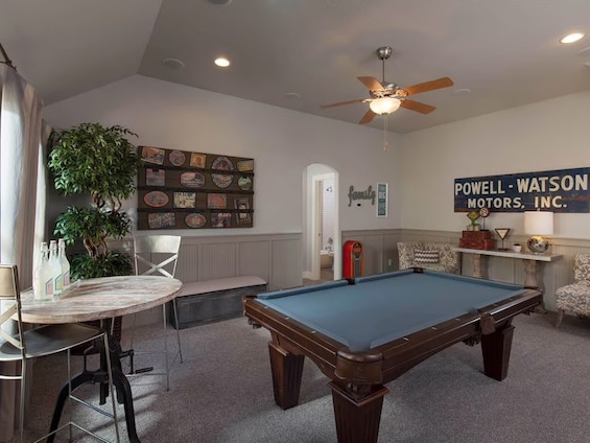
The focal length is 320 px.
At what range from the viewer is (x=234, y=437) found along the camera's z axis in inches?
75.0

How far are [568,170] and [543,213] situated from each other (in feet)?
2.46

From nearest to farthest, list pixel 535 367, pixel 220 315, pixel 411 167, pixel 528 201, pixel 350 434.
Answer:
pixel 350 434 < pixel 535 367 < pixel 220 315 < pixel 528 201 < pixel 411 167

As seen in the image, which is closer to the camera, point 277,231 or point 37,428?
point 37,428

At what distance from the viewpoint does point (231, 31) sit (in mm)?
2846

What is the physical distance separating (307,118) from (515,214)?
355 centimetres

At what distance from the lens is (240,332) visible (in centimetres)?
354

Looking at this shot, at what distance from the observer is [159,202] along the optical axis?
12.8ft

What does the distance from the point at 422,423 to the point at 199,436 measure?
1.38m

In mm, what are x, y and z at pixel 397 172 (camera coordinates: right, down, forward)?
(2082, -984, 6418)

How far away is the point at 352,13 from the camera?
2550 mm

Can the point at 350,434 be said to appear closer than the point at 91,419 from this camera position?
Yes

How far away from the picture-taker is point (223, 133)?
174 inches

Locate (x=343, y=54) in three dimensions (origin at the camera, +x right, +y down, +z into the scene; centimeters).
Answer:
(49, -168, 321)

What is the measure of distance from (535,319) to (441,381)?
2382 millimetres

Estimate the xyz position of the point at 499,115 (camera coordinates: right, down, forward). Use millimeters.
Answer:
(3188, -1648, 4881)

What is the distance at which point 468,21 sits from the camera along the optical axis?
261cm

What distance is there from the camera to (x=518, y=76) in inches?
143

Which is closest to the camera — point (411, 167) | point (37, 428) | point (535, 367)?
point (37, 428)

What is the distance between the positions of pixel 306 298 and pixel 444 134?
475 cm

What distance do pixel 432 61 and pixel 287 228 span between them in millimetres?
2918

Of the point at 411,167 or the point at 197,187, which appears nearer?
the point at 197,187

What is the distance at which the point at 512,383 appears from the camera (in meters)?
2.44
